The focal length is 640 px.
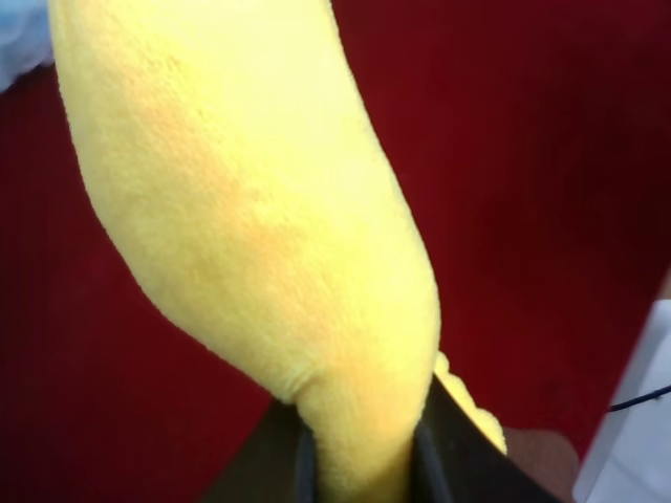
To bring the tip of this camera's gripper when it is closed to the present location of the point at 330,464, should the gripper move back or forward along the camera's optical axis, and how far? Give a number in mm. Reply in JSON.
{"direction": "back", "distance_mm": 31}

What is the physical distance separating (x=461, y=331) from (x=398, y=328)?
0.27 metres

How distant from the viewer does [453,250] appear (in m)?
0.36

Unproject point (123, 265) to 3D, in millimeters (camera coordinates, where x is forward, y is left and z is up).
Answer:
(335, 112, -7)

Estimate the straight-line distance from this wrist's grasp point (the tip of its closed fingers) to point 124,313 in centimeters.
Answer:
23.8

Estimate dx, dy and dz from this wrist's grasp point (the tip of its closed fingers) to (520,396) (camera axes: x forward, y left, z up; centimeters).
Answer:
(23.3, -9.6, -5.1)

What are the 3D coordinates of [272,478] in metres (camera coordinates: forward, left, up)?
(0.081, 0.008, -0.028)

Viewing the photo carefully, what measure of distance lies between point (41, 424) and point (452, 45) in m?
0.31

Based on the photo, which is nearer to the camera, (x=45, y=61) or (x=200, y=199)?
(x=200, y=199)

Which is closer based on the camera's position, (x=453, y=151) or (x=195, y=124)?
(x=195, y=124)

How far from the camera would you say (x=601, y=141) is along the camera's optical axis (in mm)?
394

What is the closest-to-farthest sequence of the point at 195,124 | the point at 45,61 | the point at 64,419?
the point at 195,124 < the point at 64,419 < the point at 45,61

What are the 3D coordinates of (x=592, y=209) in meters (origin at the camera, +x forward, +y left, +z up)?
(0.383, -0.151, 0.026)

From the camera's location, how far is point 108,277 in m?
0.33

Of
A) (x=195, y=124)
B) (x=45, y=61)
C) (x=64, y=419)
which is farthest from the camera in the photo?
(x=45, y=61)

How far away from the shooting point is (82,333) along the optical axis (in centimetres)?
32.4

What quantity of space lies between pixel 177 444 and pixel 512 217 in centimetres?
22.2

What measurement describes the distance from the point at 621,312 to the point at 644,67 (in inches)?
6.30

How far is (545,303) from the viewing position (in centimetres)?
36.6

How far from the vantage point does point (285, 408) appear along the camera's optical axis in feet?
0.31

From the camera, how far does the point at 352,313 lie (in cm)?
8.8

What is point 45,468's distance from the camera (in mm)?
309

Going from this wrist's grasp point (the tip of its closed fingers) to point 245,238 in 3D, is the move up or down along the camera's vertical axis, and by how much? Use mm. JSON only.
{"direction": "up", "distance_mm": 30}

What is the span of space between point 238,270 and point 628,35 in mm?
408

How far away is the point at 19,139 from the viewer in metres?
0.34

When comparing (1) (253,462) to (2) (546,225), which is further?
(2) (546,225)

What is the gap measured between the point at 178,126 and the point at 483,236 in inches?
12.06
